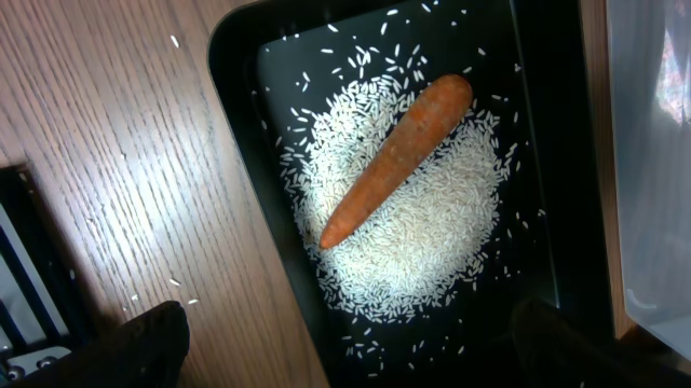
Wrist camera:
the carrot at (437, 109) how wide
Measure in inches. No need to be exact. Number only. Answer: 1
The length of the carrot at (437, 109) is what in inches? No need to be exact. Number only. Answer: 5
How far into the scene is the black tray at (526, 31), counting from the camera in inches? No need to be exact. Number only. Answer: 8
